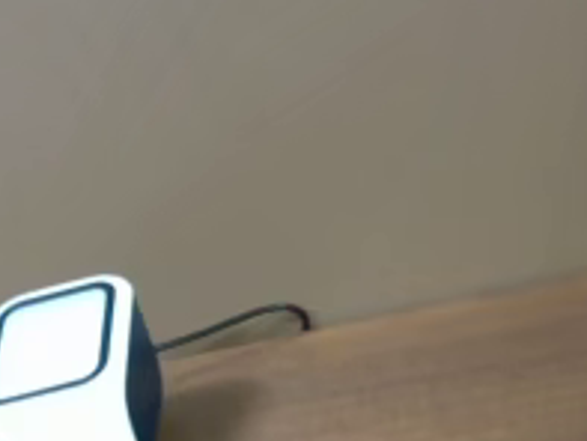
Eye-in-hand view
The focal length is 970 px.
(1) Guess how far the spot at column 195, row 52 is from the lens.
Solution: 59.1 cm
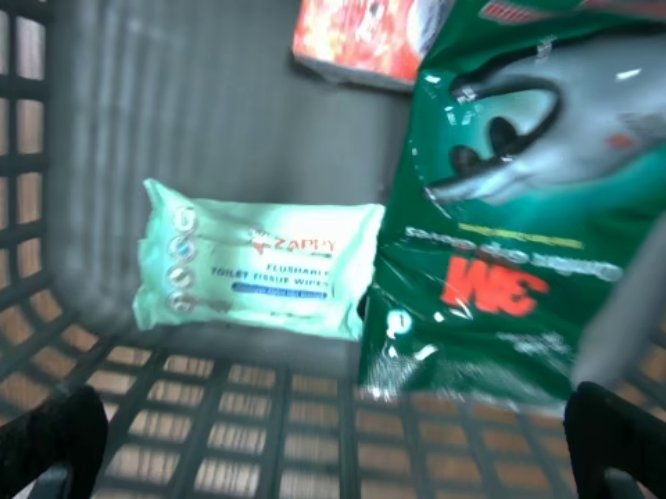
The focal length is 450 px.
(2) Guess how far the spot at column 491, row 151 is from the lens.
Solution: 20.2 cm
